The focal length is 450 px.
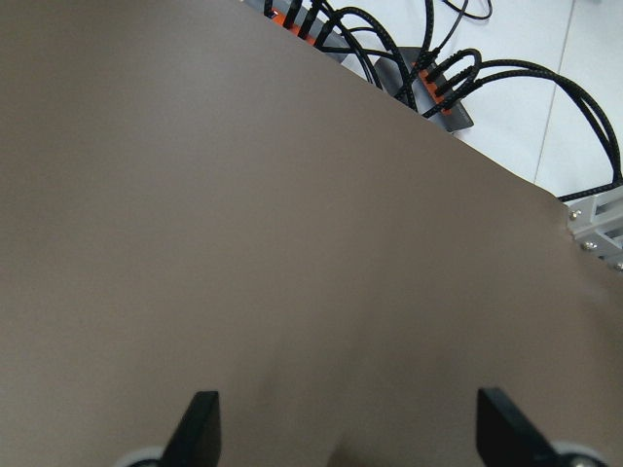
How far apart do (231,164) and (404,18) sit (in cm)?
30.4

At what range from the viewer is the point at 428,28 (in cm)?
31.9

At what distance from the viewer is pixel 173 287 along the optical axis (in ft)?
0.773

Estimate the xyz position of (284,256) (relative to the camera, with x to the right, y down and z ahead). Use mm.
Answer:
(-16, 12, 263)

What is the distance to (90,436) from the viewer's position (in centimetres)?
19.9

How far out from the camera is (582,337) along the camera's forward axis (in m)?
0.322

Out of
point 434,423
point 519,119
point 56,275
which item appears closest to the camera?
point 56,275

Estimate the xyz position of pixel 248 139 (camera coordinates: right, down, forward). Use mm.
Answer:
(-39, -59, 279)

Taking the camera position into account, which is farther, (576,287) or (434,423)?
(576,287)

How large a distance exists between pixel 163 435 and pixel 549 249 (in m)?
0.288

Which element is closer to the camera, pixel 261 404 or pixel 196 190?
pixel 261 404

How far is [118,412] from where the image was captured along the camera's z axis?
20.6cm

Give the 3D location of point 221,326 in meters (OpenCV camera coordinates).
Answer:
(-0.047, 0.047, 0.237)

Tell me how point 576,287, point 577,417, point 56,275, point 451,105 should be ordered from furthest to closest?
point 451,105
point 576,287
point 577,417
point 56,275

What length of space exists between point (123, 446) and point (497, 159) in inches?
16.10

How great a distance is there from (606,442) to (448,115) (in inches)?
11.23

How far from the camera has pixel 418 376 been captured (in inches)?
10.49

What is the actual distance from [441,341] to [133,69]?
0.247 m

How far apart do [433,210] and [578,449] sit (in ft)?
0.583

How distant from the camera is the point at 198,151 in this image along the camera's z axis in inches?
10.44

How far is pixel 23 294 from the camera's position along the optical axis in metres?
0.210

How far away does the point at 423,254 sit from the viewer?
0.298 meters

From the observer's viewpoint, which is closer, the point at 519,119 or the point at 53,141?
the point at 53,141
